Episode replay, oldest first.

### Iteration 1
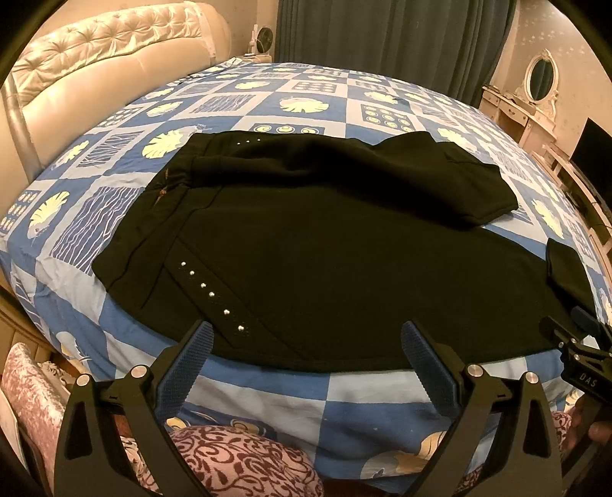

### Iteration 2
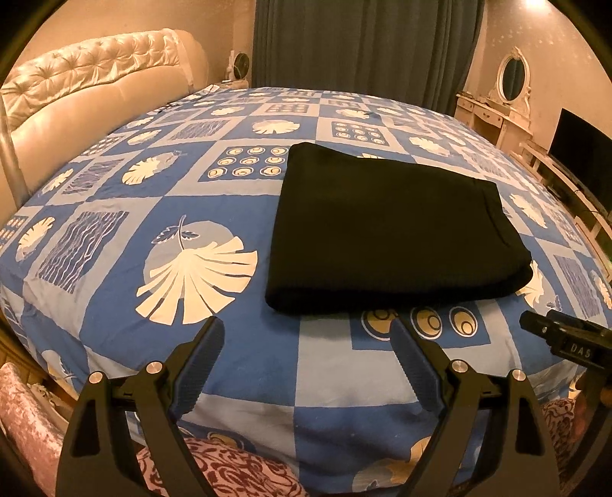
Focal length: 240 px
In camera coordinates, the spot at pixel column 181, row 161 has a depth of 15in.
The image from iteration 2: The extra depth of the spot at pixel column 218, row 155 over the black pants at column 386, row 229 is 8in.
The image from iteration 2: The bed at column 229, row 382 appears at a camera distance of 5in.
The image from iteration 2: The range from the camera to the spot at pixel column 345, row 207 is 8in.
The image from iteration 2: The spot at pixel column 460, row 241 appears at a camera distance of 8in.
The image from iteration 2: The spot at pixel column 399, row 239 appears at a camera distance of 7in.
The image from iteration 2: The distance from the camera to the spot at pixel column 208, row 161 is 15in.
